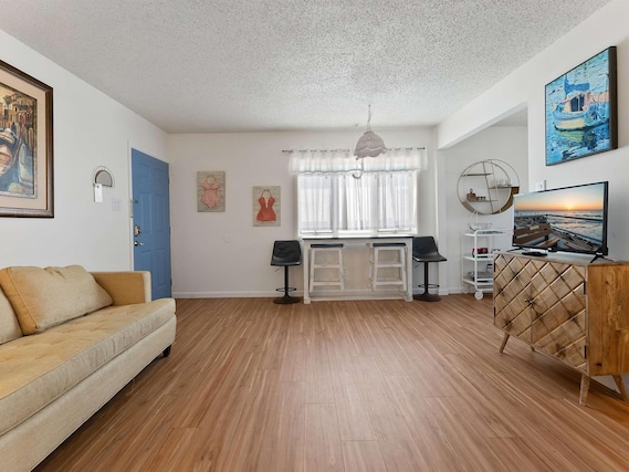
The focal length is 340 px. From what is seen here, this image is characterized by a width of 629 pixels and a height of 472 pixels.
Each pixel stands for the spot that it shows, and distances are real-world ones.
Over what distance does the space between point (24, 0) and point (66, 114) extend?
1.06 metres

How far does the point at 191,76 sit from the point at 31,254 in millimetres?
2041

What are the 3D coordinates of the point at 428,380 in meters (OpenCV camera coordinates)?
(0.81, 1.03, 2.41)

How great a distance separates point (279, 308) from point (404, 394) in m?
2.57

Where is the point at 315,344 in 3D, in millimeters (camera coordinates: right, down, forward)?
(10, 1022, 3192)

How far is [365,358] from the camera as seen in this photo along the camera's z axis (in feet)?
9.28

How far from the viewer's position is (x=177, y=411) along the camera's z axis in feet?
6.69

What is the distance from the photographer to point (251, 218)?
207 inches

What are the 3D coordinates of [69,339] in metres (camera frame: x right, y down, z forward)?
(-1.40, 0.59, 1.91)

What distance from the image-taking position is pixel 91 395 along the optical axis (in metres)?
1.80

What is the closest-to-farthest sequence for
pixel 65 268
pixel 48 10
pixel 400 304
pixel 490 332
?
pixel 48 10 → pixel 65 268 → pixel 490 332 → pixel 400 304

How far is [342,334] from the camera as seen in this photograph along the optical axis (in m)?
3.49

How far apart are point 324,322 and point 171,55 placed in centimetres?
304

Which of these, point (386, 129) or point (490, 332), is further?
point (386, 129)

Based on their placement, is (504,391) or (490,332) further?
(490,332)

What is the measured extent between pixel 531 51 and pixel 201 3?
2.64 m

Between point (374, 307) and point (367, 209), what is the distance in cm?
152

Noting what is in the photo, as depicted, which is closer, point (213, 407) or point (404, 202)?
point (213, 407)

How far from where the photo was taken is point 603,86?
2225 mm

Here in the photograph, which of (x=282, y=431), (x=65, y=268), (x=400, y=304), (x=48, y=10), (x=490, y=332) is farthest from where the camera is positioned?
(x=400, y=304)

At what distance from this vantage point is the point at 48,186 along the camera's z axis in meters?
2.73

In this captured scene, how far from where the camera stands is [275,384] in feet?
7.83

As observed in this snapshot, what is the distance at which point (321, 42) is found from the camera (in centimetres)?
263
